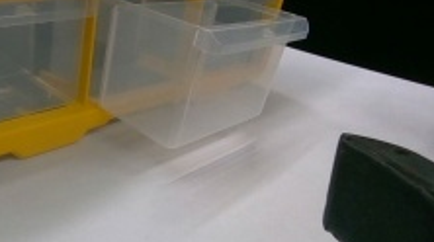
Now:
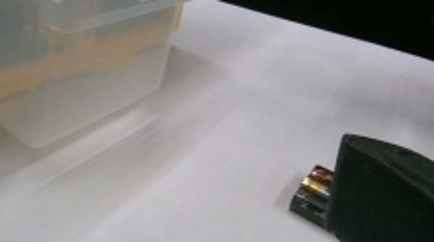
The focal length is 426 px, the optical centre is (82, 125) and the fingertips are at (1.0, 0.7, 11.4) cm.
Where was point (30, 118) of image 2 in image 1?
[167, 124]
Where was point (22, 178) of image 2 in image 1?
[152, 175]
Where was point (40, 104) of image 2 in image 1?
[178, 113]
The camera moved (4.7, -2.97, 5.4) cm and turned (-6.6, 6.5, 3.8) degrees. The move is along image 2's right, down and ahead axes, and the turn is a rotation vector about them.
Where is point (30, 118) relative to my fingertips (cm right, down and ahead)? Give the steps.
In image 1: (167, 124)
Lens distortion: small
With the camera's turn undone = (167, 124) rotated by (6.6, -6.5, -3.8) degrees = (116, 71)
Disparity in x = 116 - 30 = 86 px
Pixels from centre = 116 - 82 = 34 px
Depth = (focal length * move right - pixels from centre * move ahead) / disparity = (426 * 4.7 - 34 * 5.4) / 86 = (2002.2 - 183.6) / 86 = 1818.6 / 86 = 21.1 cm
Right of the camera = (x - centre x) * depth / focal length = (30 - 82) * 21.1 / 426 = -2.6 cm
Down from the camera = (y - centre y) * depth / focal length = (118 - 125) * 21.1 / 426 = -0.3 cm
From the fingertips = (right, down, depth) - fingertips = (-2.6, -0.3, 21.1) - (1.0, 0.7, 11.4) = (-3.6, -1.0, 9.7) cm
Is that point where the fingertips would close? no
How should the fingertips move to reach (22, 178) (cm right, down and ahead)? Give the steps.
In image 1: (152, 175)
Lens distortion: small
With the camera's turn undone = (152, 175) rotated by (6.6, -6.5, -3.8) degrees = (104, 122)
Disparity in x = 104 - 22 = 82 px
Pixels from centre = 104 - 82 = 22 px
Depth = (focal length * move right - pixels from centre * move ahead) / disparity = (426 * 4.7 - 22 * 5.4) / 82 = (2002.2 - 118.8) / 82 = 1883.4 / 82 = 23.0 cm
Right of the camera = (x - centre x) * depth / focal length = (22 - 82) * 23.0 / 426 = -3.2 cm
Down from the camera = (y - centre y) * depth / focal length = (178 - 125) * 23.0 / 426 = 2.9 cm
From the fingertips = (right, down, depth) - fingertips = (-3.2, 2.9, 23.0) - (1.0, 0.7, 11.4) = (-4.2, 2.2, 11.6) cm
Is that point where the fingertips would close? no
